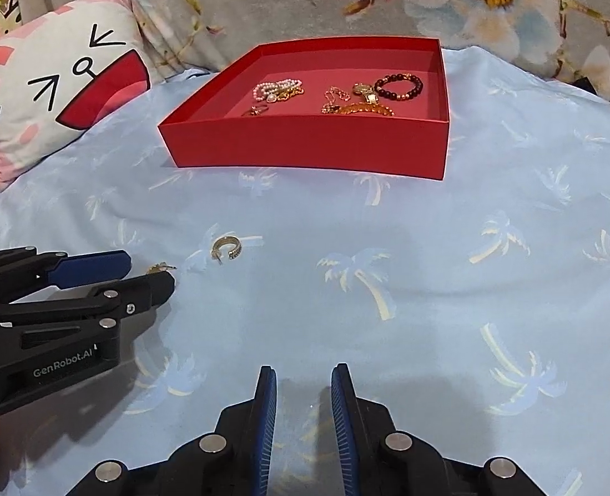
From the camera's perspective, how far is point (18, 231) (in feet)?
0.955

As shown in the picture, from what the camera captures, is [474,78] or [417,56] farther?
[417,56]

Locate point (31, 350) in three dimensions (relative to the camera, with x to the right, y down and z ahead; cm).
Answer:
(-9.1, 3.0, 8.3)

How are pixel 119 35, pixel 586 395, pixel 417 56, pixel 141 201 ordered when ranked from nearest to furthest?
1. pixel 586 395
2. pixel 141 201
3. pixel 417 56
4. pixel 119 35

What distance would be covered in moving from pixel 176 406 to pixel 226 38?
60.6cm

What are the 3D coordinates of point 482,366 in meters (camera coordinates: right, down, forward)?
(0.079, 0.050, 0.131)

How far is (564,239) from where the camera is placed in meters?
0.181

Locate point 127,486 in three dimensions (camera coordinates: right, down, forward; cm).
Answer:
(-4.0, 5.2, 5.5)

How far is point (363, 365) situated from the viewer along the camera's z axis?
140 millimetres

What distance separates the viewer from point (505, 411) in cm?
11.3

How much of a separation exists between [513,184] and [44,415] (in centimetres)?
34.9

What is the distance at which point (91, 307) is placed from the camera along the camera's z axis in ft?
0.394

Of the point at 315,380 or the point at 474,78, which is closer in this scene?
the point at 315,380

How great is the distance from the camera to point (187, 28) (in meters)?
0.527

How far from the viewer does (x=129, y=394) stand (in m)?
0.140

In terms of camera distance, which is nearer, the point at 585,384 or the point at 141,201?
the point at 585,384

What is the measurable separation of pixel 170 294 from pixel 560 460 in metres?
0.212

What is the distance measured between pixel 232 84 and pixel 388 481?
1.382 feet

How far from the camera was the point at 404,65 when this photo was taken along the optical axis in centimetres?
38.8

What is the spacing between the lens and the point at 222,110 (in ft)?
1.214

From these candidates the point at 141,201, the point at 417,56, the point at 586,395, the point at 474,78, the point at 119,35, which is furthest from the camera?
the point at 119,35

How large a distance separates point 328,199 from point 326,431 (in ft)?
0.510

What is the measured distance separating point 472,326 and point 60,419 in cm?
21.7
